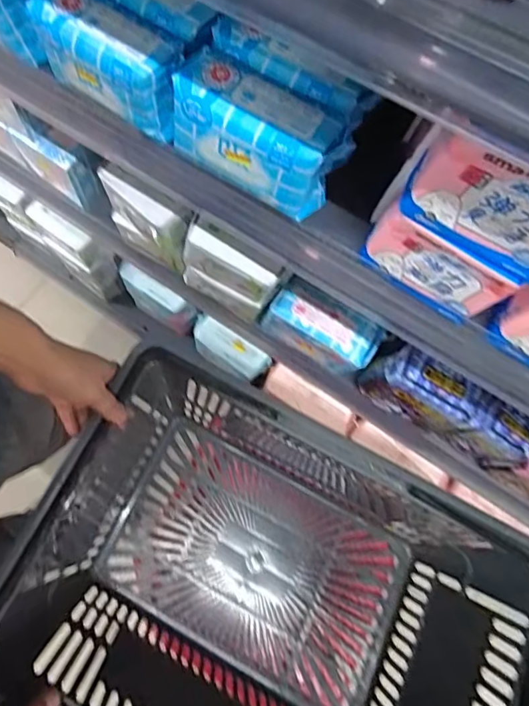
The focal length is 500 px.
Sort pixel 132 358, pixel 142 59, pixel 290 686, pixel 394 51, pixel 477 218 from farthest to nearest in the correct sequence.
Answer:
pixel 290 686
pixel 132 358
pixel 142 59
pixel 477 218
pixel 394 51

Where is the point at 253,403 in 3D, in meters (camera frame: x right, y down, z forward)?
(-0.015, 0.040, 0.534)

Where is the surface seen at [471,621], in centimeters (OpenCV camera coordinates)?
(28.1, 35.0, 82.4)

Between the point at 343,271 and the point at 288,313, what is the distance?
0.679ft

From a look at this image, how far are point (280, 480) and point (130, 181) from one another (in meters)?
0.451

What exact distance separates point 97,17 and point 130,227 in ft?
1.064

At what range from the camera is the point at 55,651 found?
20.86 inches

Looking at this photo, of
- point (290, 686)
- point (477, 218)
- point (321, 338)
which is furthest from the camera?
point (290, 686)

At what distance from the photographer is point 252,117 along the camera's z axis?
328mm

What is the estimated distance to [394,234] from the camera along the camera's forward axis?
349 mm

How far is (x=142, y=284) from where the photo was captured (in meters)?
0.880

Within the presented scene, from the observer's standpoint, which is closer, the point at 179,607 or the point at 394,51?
the point at 394,51

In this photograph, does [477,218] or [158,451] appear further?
[158,451]

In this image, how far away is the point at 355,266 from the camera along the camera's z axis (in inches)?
16.10

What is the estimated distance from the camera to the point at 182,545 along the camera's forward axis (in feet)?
2.365

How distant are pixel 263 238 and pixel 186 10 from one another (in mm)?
198

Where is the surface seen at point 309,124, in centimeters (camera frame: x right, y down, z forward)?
(3.1, -16.4, 32.8)

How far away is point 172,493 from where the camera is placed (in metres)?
0.726

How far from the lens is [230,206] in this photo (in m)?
0.429

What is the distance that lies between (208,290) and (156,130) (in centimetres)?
30.4

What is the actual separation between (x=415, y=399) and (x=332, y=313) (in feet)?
0.454

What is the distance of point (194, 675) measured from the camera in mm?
639

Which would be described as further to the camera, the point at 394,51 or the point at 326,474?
the point at 326,474
